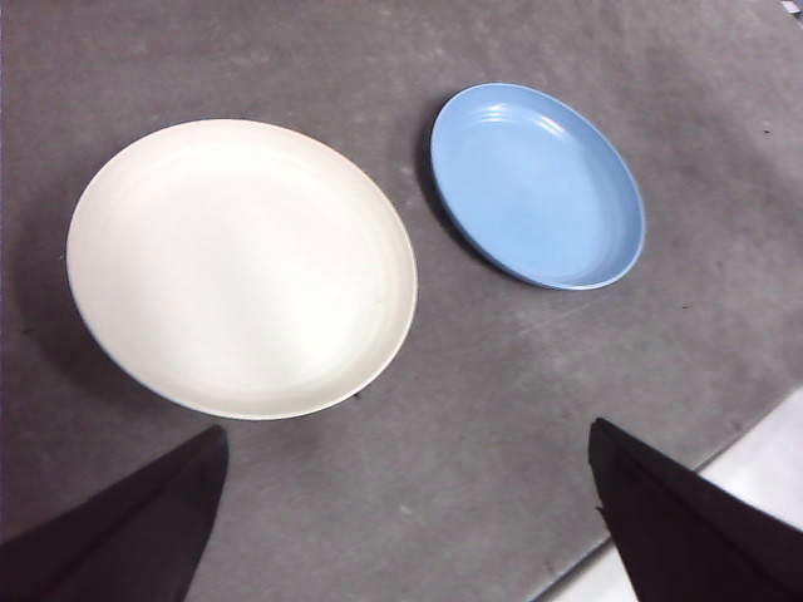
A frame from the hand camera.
Give me the depth of the blue plate located at (536, 187). Answer: 49cm.
Would a 40cm advance of the TCP along its approach vector fall short of the white plate located at (241, 264)? Answer: No.
Is the blue plate located at (536, 187) rightward of where the gripper currently is? Answer: Yes.
